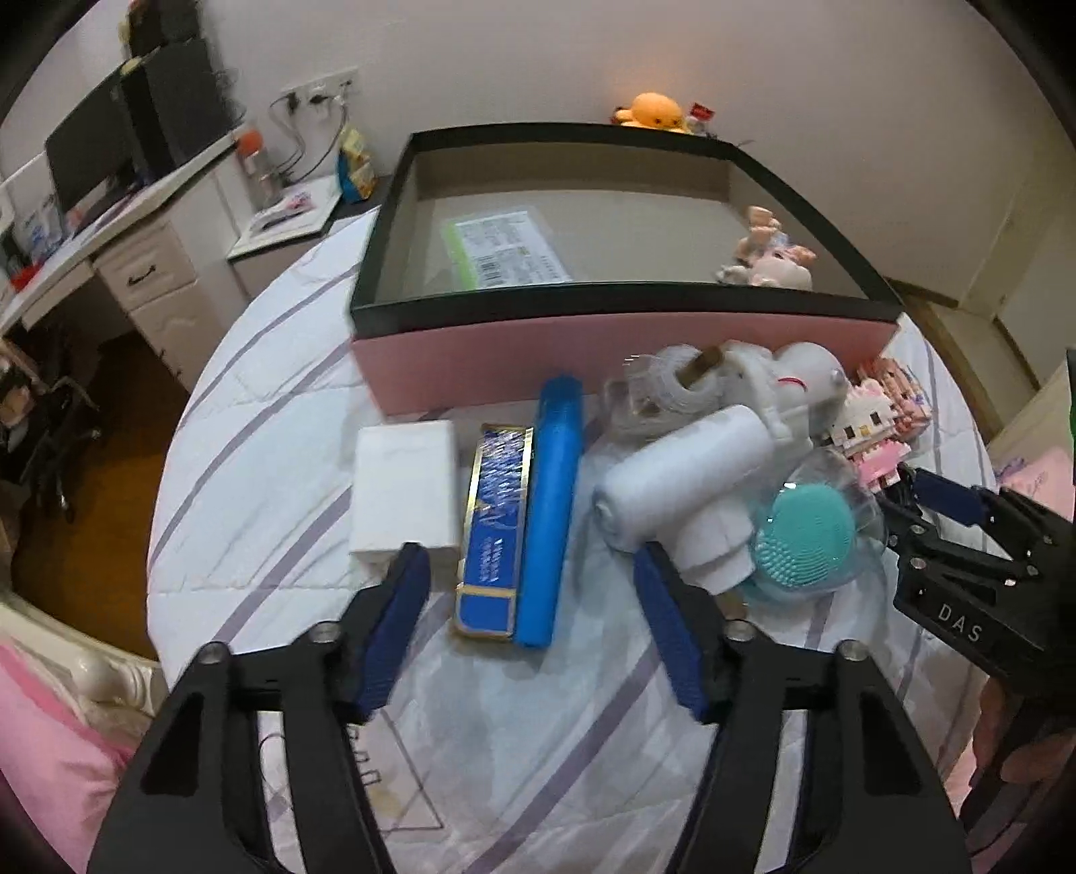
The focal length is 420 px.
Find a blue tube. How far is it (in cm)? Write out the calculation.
Location: (558, 429)
Opposite edges: (528, 509), (571, 514)
Apparent size = √((571 - 528)² + (514 - 509)²) = 43 px
Actual size ≈ 1.4 cm
Distance from the camera = focal length · actual size / apparent size = 420 · 1.4 / 43 = 13.7 cm
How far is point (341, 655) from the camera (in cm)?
6.7
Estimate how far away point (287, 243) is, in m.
0.815
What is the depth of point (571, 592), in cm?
13.5
